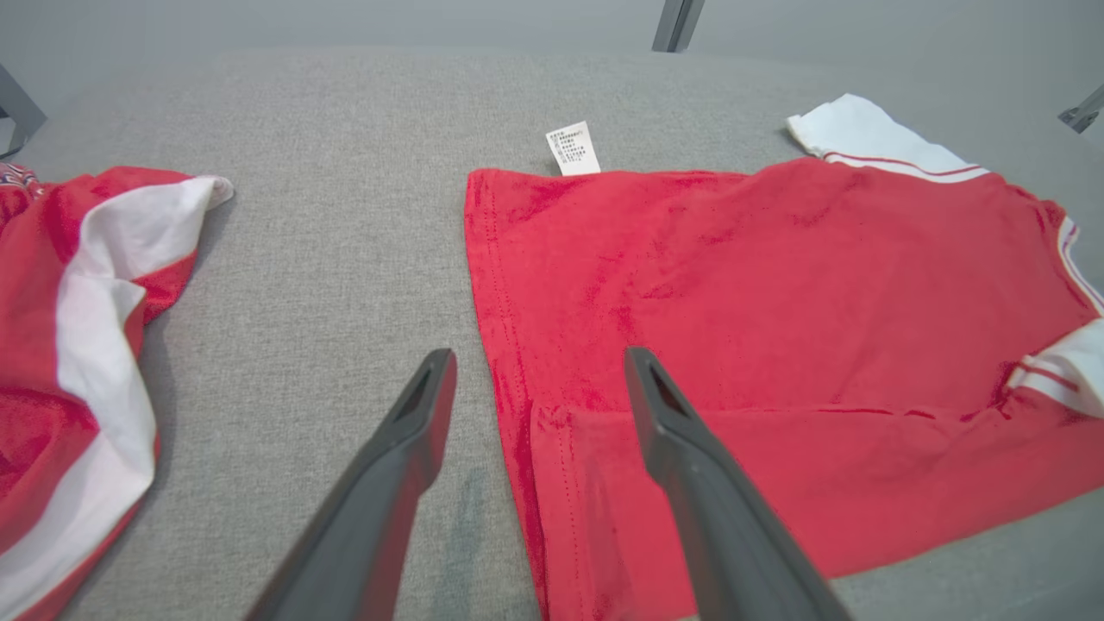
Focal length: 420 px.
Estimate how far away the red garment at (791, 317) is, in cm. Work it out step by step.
True size: about 21.4 cm
Edge pixels: (766, 169), (835, 575)
Apparent size = sqrt((835 - 766)^2 + (575 - 169)^2) = 412 px
Distance = focal length * true size / apparent size = 420 * 21.4 / 412 = 21.8 cm
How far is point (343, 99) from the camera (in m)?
0.289
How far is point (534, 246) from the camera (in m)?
0.225
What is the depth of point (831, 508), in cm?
17.8
